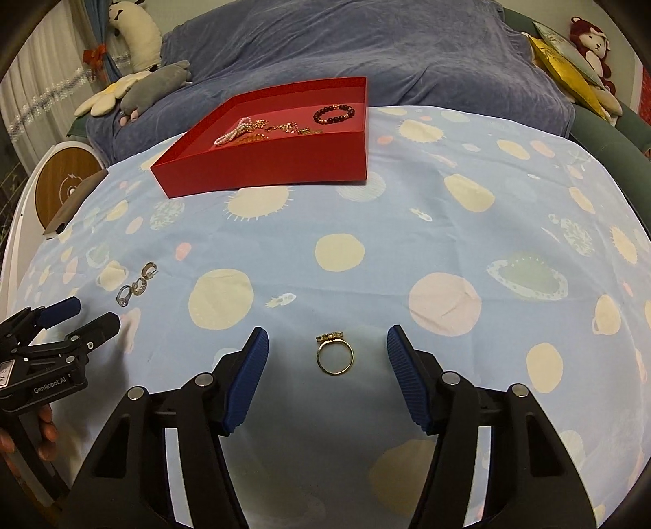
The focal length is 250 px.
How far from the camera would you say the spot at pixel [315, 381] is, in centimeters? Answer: 12.4
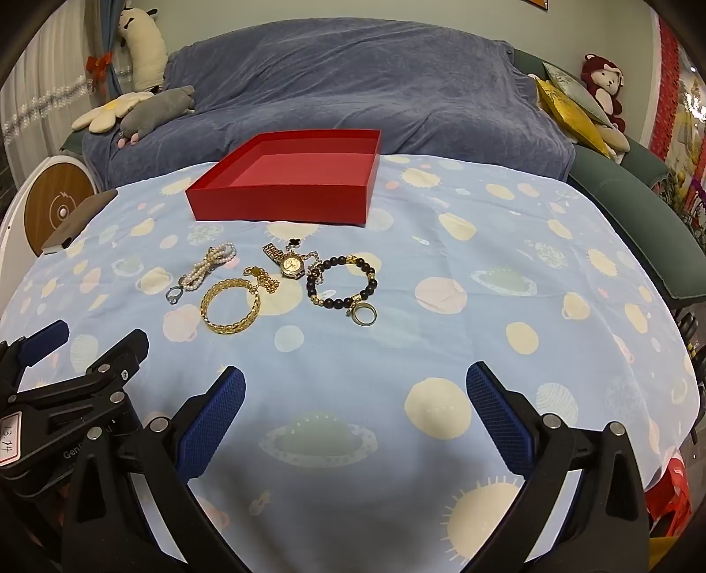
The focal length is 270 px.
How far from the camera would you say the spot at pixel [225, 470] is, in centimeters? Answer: 13.1
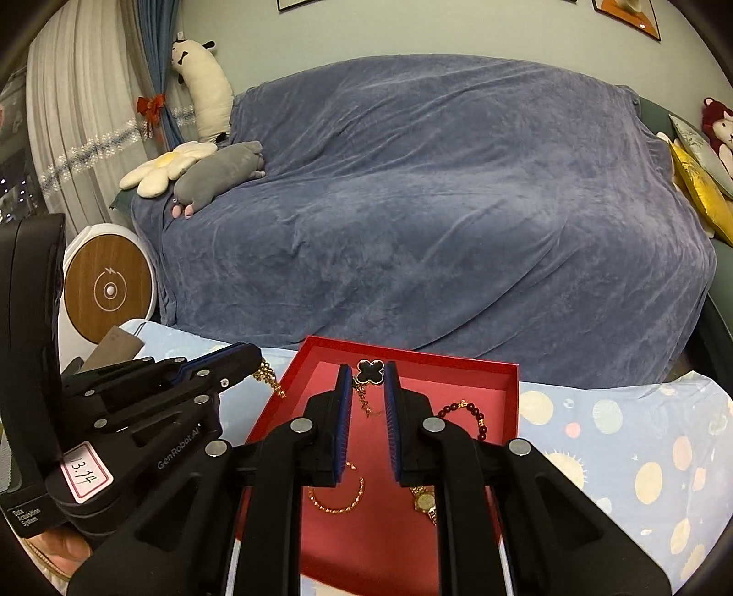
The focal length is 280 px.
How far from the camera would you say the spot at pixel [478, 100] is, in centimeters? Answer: 78.2
